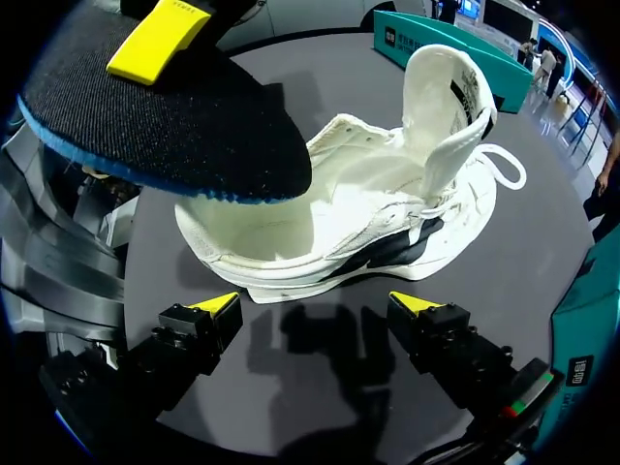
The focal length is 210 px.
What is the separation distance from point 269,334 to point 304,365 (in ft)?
0.147

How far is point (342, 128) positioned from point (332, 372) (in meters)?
0.196

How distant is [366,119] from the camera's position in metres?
0.279

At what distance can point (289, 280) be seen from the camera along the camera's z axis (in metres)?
0.121

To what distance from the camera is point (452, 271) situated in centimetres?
17.2

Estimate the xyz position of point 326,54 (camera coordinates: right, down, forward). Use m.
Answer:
(0.042, -0.477, 0.434)

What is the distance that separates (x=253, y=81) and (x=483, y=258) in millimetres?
264

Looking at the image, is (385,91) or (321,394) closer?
(321,394)

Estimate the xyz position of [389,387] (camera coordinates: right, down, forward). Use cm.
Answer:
(7.2, 15.2, 13.5)

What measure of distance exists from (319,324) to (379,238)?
11.2 cm

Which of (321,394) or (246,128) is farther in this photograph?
(321,394)

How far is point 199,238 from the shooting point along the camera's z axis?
9.9cm

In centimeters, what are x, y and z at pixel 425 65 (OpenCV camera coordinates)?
(5.6, -7.8, 6.7)

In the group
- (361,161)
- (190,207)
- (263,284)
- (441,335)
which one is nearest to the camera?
(441,335)

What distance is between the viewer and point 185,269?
0.213m

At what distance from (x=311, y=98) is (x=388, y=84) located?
166 mm

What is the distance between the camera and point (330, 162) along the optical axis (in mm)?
143

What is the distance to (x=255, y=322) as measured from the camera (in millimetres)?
180

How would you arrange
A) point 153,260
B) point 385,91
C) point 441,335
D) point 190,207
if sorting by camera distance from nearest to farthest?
point 441,335
point 190,207
point 153,260
point 385,91

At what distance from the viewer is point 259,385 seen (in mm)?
150

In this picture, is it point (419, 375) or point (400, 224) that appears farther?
point (419, 375)

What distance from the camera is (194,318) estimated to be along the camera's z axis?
0.065 m

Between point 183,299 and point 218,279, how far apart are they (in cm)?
5.8
